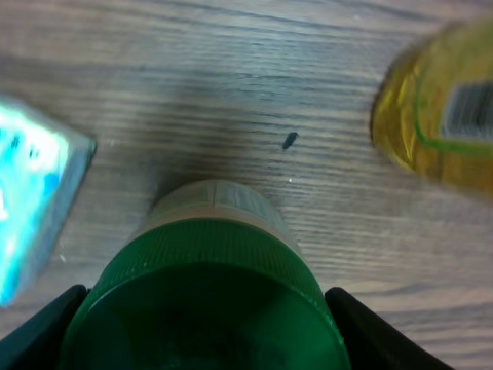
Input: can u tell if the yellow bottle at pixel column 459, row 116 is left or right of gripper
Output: Aligning the TCP with the yellow bottle at pixel column 459, row 116 requires a shift to the right.
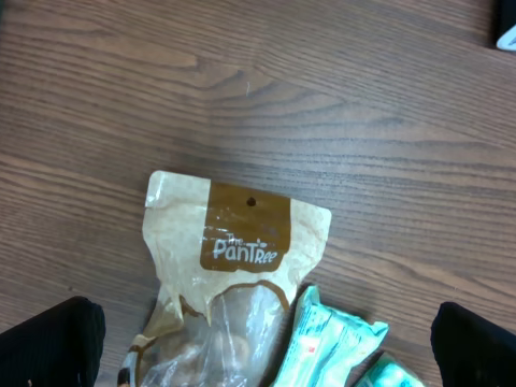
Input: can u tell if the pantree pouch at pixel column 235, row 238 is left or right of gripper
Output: Aligning the TCP with the pantree pouch at pixel column 235, row 238 requires a shift to the left.
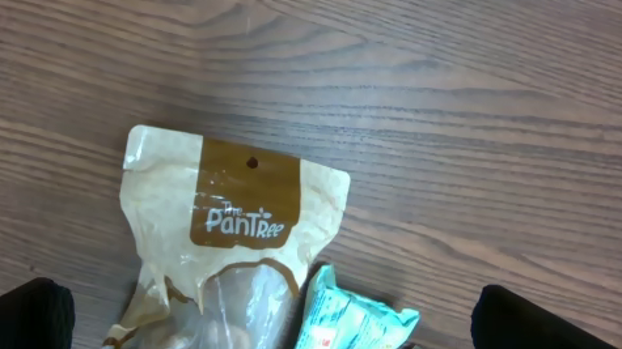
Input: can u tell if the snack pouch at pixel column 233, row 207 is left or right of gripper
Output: Aligning the TCP with the snack pouch at pixel column 233, row 207 requires a shift to the left.
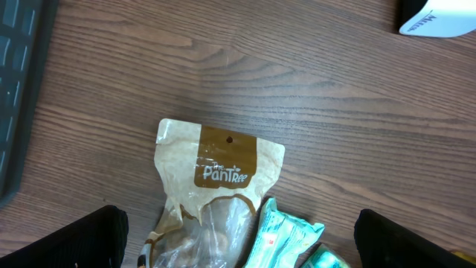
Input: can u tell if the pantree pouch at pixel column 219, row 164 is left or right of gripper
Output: Aligning the TCP with the pantree pouch at pixel column 219, row 164 requires a shift to the left.
